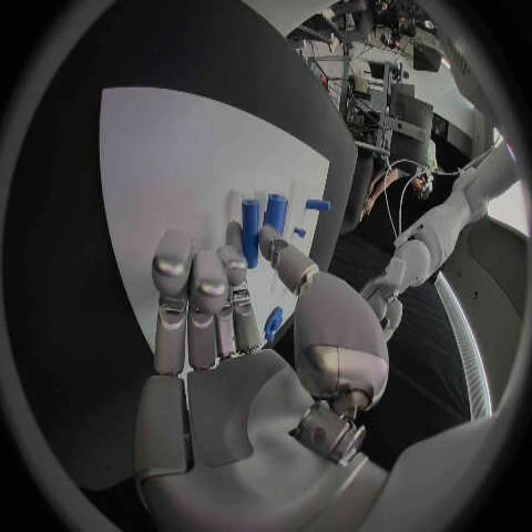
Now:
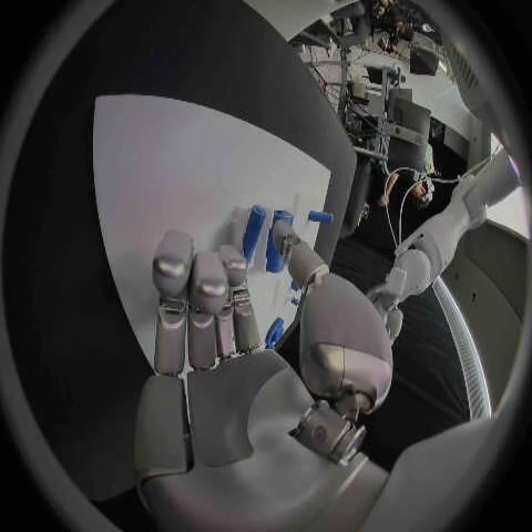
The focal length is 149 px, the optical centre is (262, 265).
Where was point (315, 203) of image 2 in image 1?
[313, 192]
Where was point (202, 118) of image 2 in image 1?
[203, 107]
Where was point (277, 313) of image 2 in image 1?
[276, 301]
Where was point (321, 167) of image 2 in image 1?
[320, 157]
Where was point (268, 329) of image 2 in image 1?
[267, 318]
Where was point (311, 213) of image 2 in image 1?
[309, 201]
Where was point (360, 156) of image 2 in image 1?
[362, 151]
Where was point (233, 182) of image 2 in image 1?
[232, 167]
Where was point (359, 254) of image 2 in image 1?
[361, 249]
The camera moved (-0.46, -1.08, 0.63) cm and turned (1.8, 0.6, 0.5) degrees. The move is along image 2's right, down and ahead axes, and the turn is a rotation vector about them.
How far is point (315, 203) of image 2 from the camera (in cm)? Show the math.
Match in image 1: (313, 192)
Lens distortion: too large to triangulate
Estimated depth ≈ 27.6 cm
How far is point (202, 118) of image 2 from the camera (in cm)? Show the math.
Match in image 1: (203, 107)
Lens distortion: too large to triangulate
Estimated depth ≈ 7.9 cm
